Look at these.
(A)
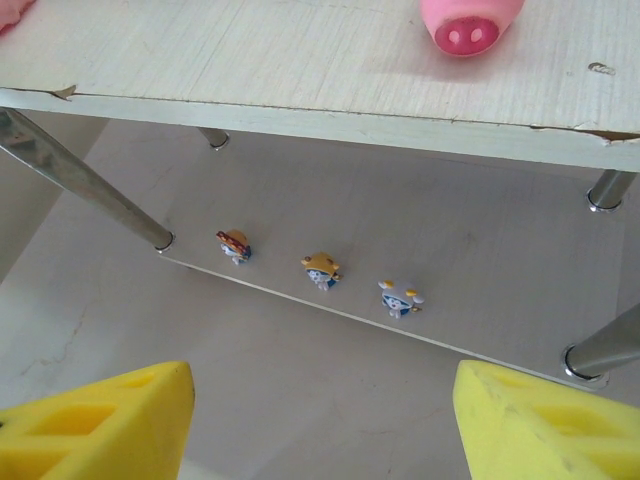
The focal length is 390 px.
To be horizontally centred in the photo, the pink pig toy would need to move left.
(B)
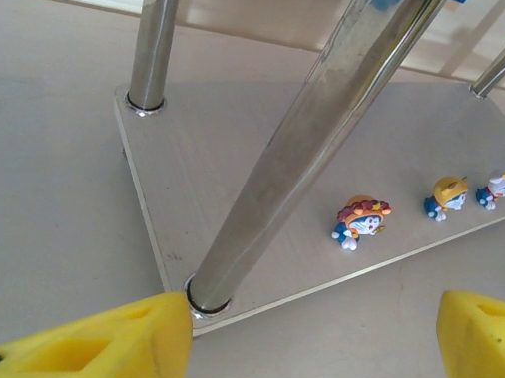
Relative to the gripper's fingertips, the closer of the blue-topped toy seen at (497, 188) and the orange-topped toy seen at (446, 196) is the orange-topped toy.
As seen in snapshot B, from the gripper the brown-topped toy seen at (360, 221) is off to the right.
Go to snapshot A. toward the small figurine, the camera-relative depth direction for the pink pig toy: farther
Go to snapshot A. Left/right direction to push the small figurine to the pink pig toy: right.
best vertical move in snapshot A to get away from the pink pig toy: down
